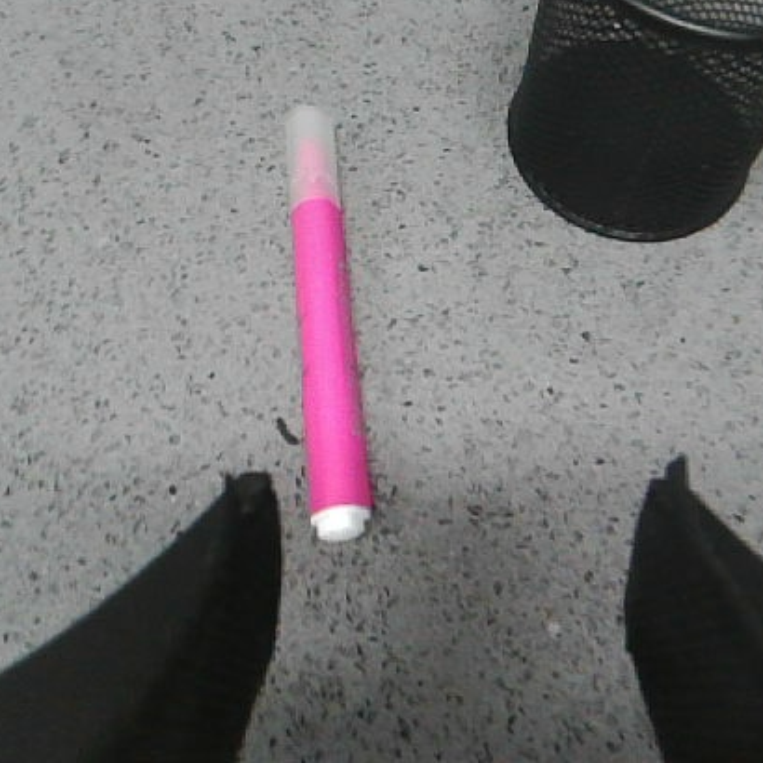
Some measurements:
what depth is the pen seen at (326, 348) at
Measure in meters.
0.249 meters

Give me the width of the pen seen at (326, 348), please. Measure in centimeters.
1.4 centimeters

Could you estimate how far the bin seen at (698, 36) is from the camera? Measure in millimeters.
206 millimeters

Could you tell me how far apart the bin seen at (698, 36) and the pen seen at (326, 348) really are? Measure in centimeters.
12.3 centimeters

